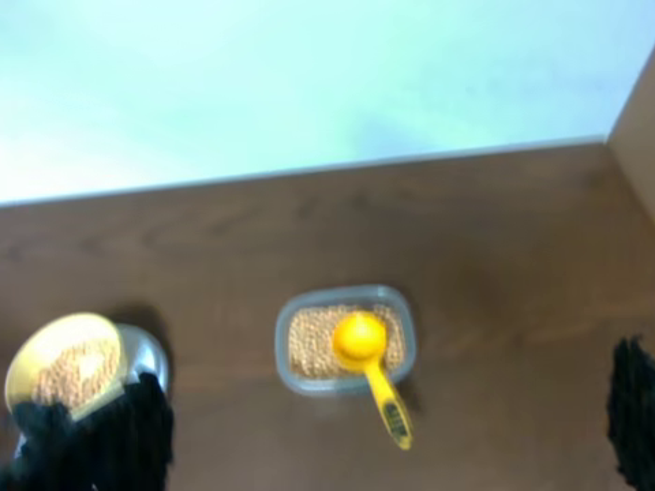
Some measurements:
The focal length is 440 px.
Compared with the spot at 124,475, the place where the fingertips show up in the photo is higher.
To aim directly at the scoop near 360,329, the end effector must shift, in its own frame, down.
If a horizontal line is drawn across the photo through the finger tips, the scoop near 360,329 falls above it.
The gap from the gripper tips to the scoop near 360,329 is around 44.2cm.
